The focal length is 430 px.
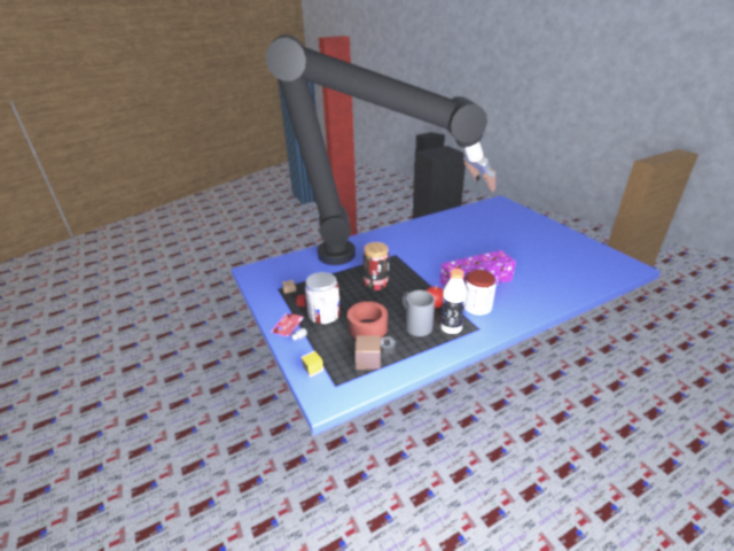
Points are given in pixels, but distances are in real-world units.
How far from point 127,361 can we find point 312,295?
5.634ft

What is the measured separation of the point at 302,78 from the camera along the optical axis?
1.121 metres

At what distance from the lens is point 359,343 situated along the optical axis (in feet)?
3.306

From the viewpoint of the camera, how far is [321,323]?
1.153 meters

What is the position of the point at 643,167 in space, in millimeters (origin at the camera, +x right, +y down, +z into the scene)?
(1525, -597, 2366)

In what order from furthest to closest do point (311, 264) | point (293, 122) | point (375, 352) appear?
point (311, 264)
point (293, 122)
point (375, 352)

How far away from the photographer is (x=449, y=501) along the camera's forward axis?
1643 millimetres

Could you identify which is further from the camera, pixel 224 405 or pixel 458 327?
pixel 224 405

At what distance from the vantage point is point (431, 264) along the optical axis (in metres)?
1.399

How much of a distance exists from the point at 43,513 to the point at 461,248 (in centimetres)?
186.1

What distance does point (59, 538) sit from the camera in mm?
1561

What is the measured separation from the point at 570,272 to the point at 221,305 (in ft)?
6.815

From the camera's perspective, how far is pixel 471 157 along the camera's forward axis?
1260mm

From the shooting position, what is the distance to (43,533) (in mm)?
1579

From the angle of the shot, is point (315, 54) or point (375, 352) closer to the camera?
point (375, 352)

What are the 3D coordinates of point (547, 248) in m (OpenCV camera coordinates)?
(0.617, -0.092, 1.467)

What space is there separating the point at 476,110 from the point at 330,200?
0.481 meters
